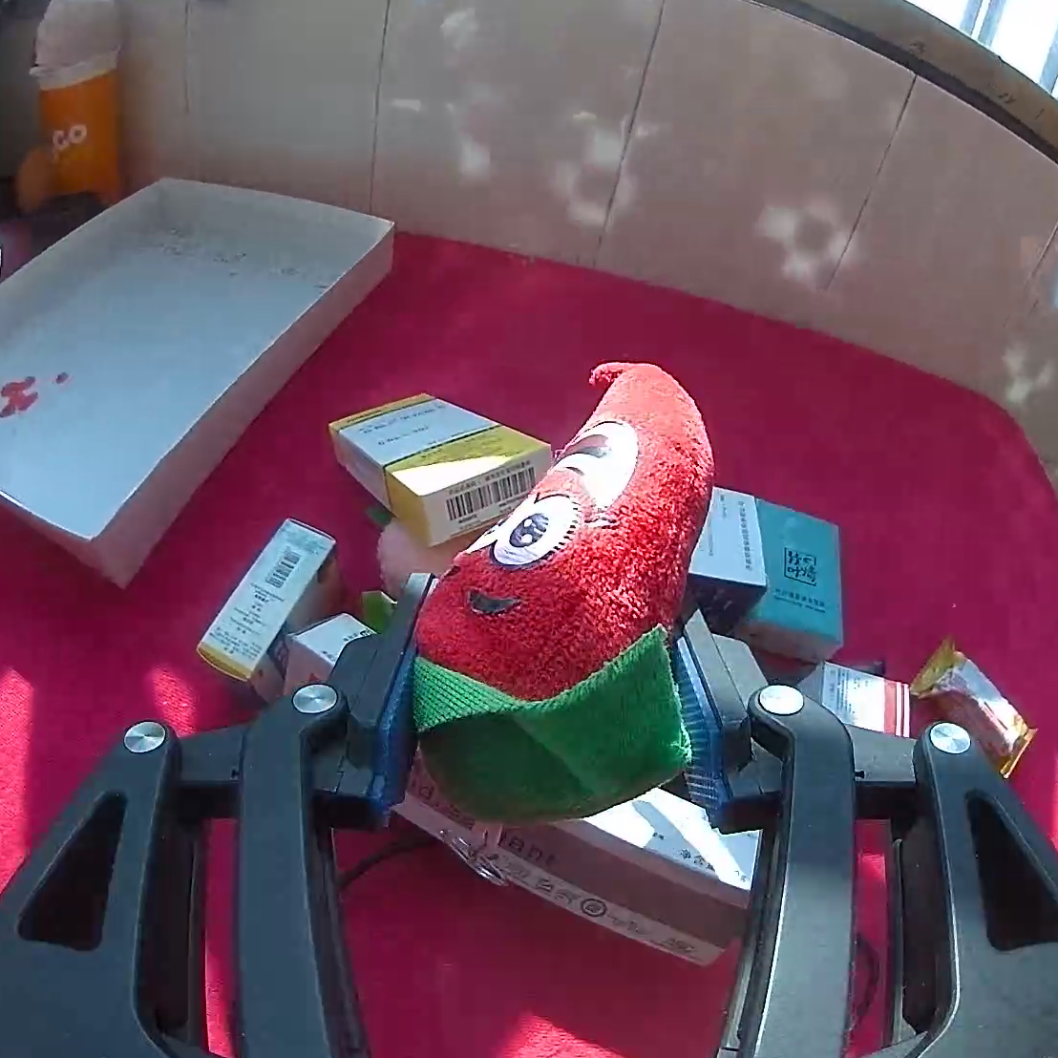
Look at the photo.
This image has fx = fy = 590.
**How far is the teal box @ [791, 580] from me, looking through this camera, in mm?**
Close to 248 mm.

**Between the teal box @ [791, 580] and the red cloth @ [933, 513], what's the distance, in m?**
About 0.177 m apart.

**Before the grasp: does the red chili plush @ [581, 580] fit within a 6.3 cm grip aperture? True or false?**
True

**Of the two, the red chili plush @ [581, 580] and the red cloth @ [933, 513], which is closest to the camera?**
It's the red chili plush.

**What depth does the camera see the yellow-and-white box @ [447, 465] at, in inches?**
Estimated at 8.4 in.

